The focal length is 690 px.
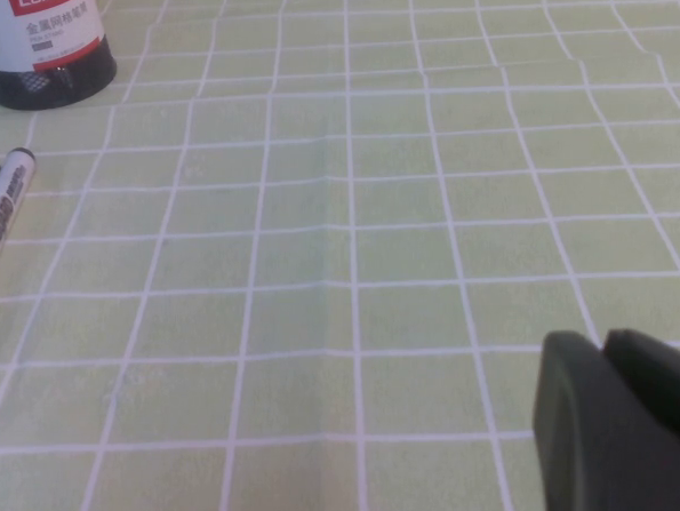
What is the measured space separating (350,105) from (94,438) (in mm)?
253

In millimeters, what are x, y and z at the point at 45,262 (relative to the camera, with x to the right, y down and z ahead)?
(-142, 3, 332)

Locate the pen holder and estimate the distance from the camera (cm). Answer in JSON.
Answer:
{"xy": [42, 40], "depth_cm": 41.7}

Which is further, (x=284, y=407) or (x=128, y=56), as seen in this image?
(x=128, y=56)

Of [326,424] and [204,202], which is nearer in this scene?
[326,424]

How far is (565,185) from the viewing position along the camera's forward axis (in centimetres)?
35.7

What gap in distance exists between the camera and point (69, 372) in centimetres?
28.1

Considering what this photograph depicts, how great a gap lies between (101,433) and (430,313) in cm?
14.0

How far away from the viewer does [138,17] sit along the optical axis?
0.541m

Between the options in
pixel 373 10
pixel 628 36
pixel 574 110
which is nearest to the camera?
pixel 574 110

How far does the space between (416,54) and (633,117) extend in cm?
14.7

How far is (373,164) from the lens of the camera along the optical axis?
14.95 inches

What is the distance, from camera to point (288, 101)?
43.4 centimetres

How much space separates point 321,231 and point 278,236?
2.1 cm

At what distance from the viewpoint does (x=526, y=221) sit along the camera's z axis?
1.109 feet

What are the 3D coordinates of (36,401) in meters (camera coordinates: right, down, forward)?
(-0.120, 0.058, 0.271)

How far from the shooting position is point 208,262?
0.326m

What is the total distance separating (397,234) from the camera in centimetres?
33.5
